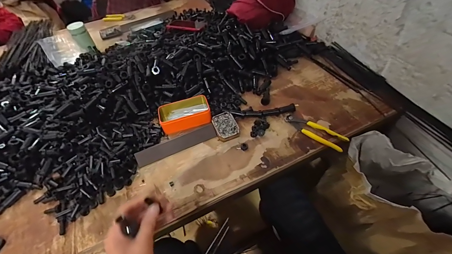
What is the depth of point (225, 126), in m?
0.650
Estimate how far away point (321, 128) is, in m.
0.614
